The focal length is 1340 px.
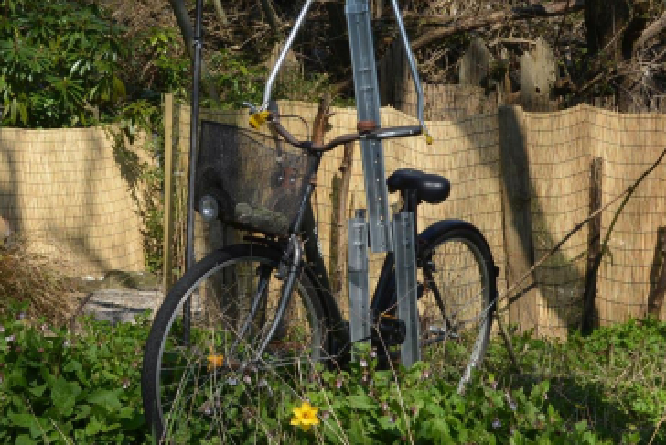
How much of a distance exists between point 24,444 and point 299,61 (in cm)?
899

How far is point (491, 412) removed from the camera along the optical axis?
4.39 meters

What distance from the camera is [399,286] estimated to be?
5.10 meters

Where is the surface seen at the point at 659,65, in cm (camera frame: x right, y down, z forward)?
(299, -144, 1213)

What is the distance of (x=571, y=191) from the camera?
26.2 feet

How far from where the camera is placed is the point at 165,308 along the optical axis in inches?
172

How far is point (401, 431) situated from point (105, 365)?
1.84 m

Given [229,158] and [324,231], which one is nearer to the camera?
[229,158]

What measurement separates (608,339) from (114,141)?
6.21 metres

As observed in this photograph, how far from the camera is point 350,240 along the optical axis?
197 inches

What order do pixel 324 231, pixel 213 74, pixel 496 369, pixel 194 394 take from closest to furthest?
pixel 194 394, pixel 496 369, pixel 324 231, pixel 213 74

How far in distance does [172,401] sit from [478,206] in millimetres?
3749

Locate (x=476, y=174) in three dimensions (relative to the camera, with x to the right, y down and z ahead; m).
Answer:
(0.85, -0.28, 7.94)

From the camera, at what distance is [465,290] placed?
587cm

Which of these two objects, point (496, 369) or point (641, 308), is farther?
point (641, 308)

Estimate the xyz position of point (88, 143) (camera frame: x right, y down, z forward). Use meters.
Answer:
(-2.22, -0.72, 12.24)

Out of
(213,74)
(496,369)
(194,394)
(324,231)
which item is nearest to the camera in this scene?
(194,394)

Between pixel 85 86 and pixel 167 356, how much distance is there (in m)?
8.36

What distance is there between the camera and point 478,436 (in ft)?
13.8

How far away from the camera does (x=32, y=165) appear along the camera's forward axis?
11.9m

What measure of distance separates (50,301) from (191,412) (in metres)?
5.23

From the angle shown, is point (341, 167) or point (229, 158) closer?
point (229, 158)

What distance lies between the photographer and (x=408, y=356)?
16.8ft
